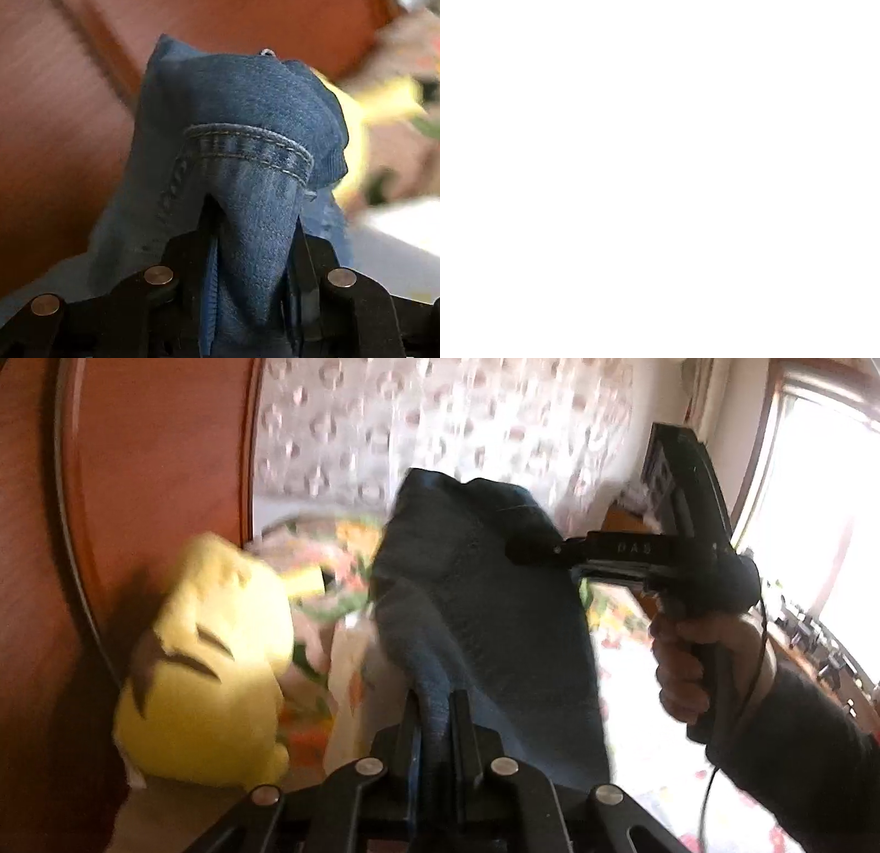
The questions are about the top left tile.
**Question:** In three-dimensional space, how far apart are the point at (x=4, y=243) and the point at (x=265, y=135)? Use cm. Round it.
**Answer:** about 69 centimeters

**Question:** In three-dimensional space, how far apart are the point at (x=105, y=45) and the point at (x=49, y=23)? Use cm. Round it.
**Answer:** about 11 centimeters

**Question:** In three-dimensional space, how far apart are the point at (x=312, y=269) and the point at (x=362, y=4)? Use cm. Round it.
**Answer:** about 98 centimeters

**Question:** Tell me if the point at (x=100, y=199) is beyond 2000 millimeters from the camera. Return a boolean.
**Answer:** false

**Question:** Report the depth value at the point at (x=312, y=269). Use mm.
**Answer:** about 89 millimeters

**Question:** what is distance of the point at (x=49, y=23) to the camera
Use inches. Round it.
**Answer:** about 21 inches

